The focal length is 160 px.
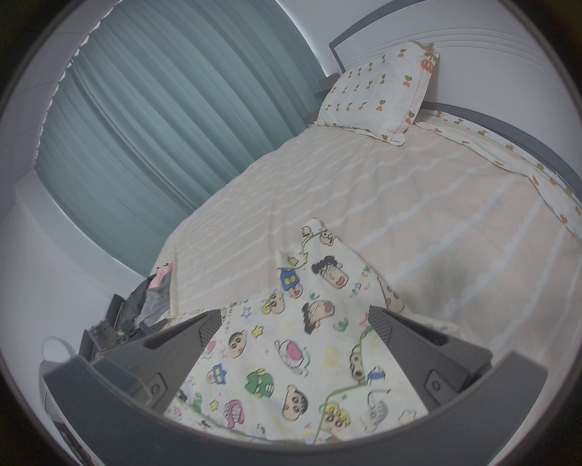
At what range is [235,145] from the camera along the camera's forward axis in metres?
1.196

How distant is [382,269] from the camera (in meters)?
0.204

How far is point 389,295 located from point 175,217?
6.156 feet

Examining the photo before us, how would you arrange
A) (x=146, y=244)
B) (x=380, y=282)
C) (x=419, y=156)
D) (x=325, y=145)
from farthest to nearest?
1. (x=146, y=244)
2. (x=325, y=145)
3. (x=419, y=156)
4. (x=380, y=282)

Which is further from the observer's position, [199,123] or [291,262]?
[199,123]

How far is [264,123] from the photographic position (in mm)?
1138

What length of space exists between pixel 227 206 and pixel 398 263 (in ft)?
2.482

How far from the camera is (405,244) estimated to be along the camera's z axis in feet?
0.667

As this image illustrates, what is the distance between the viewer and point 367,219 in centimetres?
27.0

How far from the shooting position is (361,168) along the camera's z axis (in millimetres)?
368

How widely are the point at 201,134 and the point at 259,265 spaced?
1.323 meters

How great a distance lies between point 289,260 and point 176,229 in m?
1.446

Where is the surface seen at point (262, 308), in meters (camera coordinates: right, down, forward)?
(-0.052, 0.133, 0.263)

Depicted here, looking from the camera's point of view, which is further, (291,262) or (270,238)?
(270,238)

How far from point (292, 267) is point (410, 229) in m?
0.211

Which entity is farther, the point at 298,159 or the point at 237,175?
the point at 237,175

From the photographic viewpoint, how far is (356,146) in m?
0.457

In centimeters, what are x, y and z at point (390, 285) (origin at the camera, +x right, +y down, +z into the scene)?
(13.4, 7.0, 18.5)

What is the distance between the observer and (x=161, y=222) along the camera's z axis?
1428 mm

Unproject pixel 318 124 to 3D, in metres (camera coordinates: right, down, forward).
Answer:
(0.172, -0.676, 0.853)

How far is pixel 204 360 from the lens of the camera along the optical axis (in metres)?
0.255

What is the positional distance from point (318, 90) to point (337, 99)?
2.237ft

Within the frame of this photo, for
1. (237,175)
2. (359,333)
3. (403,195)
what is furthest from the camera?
(237,175)
